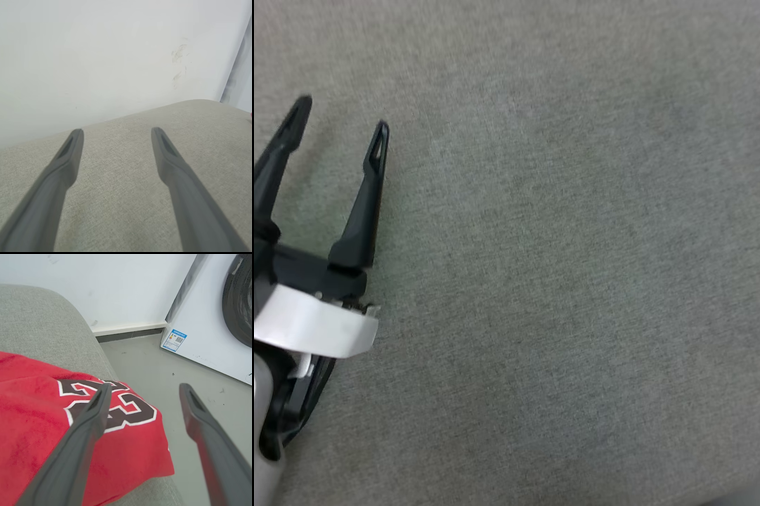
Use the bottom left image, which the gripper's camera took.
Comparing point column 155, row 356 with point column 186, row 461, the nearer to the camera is point column 186, row 461.
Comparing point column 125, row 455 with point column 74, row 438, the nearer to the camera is point column 74, row 438.
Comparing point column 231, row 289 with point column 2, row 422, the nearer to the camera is point column 2, row 422.
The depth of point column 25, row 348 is 218 millimeters.
